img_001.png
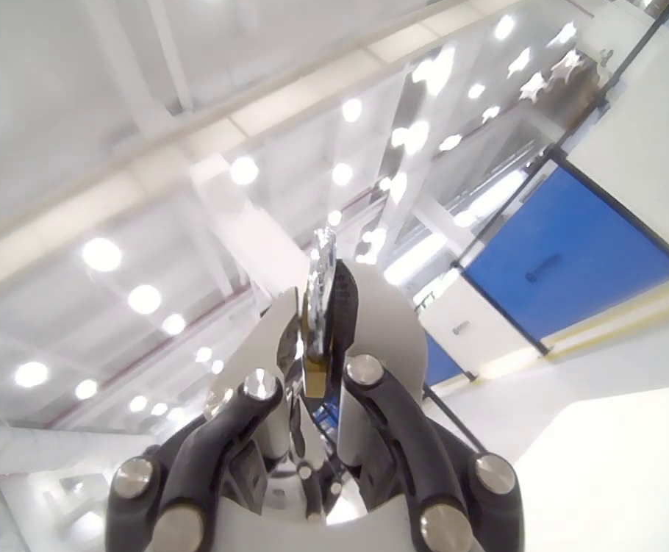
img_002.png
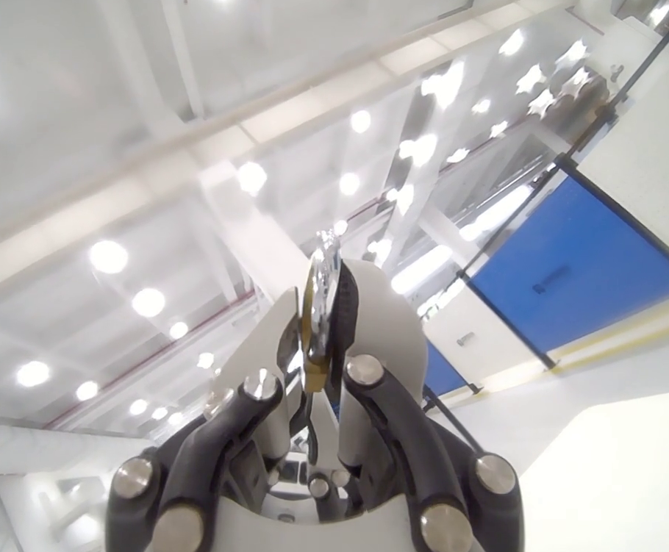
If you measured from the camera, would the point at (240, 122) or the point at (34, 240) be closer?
the point at (34, 240)
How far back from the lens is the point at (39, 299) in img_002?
2.94 meters
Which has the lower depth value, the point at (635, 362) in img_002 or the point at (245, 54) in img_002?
the point at (635, 362) in img_002
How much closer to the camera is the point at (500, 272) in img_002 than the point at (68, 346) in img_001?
0.59 meters
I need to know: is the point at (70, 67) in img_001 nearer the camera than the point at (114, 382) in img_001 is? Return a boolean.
true
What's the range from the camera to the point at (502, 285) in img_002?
3.12 meters
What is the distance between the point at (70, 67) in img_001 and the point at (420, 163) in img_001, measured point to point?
3.82 meters
